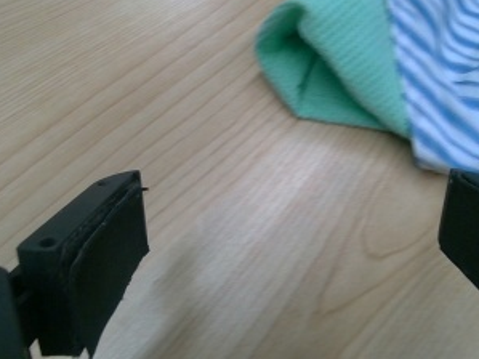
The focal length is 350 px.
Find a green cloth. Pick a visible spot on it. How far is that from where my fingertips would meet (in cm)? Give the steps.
Where the fingertips would meet: at (284, 190), depth ≈ 11.4 cm
Green cloth: at (324, 47), depth ≈ 14.1 cm
Forward = object depth - fingertip depth = 14.1 - 11.4 = 2.7 cm
Right of the fingertips ≈ 1.9 cm
Down from the fingertips ≈ -5.6 cm
Distance = √(forward² + right² + down²) = √(2.7² + 1.9² + (-5.6)²) = 6.5 cm
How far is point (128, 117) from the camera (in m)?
0.153
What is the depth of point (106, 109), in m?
0.155
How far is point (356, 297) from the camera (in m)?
0.123
